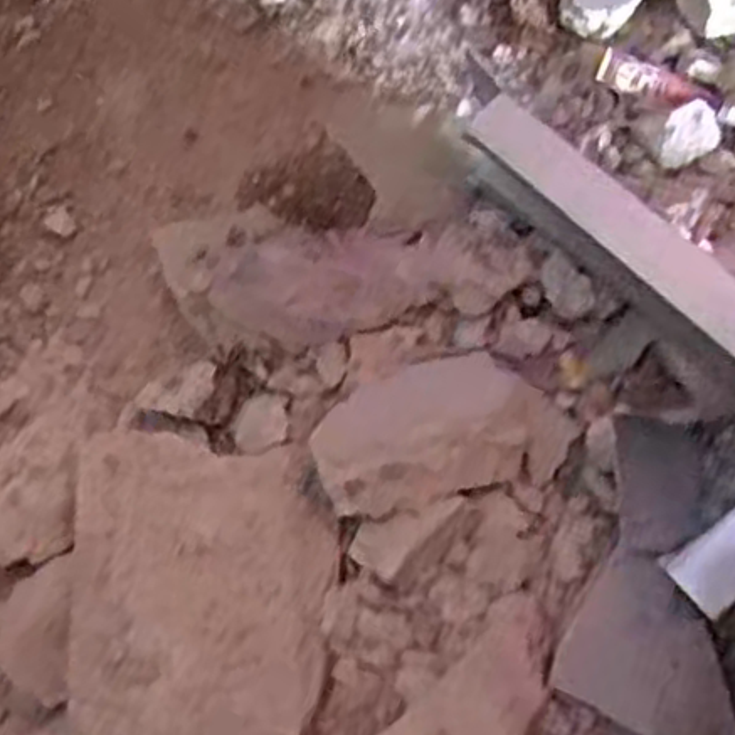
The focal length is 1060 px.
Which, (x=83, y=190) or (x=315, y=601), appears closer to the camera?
(x=315, y=601)

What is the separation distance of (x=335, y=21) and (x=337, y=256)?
225 mm

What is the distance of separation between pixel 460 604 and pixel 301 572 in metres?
0.091

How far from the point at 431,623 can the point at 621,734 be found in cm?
11.5

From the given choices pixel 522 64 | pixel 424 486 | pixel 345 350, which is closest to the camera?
pixel 424 486

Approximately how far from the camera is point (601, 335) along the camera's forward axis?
65.9 cm

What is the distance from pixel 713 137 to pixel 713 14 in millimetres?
93

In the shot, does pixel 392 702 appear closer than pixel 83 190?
Yes

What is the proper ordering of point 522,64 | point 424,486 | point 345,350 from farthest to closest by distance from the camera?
point 522,64 > point 345,350 > point 424,486

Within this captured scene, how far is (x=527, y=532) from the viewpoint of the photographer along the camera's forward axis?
0.642 metres

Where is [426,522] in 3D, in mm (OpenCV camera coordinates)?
(32, 85, 606)

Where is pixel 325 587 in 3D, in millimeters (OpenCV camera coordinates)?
(-25, 124, 617)

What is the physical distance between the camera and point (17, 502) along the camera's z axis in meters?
0.627

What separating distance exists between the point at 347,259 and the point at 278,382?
91 millimetres

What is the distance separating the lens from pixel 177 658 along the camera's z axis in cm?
57.8

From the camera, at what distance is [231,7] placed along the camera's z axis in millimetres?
747

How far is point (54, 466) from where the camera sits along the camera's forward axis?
2.065 feet

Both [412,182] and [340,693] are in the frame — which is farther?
[412,182]

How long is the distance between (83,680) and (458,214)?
0.359 metres

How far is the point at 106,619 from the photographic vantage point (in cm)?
57.4

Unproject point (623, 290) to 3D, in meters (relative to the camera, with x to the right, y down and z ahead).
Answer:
(0.154, -0.048, 0.655)

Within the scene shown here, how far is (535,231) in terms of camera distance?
677mm

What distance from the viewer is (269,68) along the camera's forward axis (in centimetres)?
74.3
